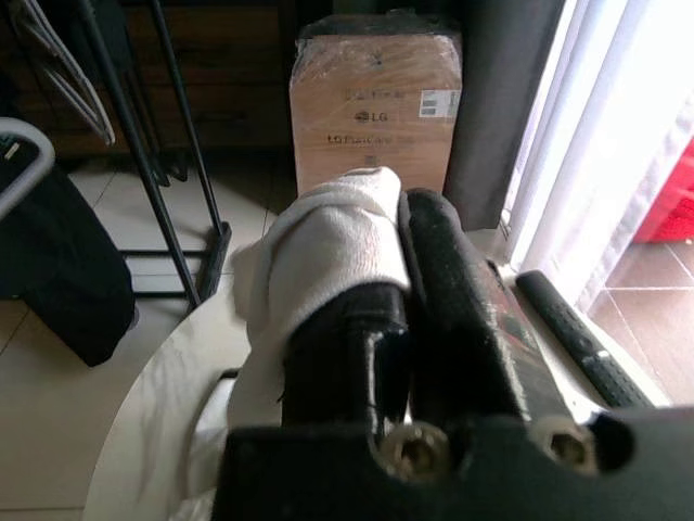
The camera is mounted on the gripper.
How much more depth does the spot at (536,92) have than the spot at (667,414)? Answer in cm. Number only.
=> 77.5
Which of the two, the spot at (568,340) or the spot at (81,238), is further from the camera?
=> spot at (81,238)
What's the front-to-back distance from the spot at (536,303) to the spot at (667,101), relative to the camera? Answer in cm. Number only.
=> 14.7
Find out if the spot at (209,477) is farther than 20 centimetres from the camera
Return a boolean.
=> true
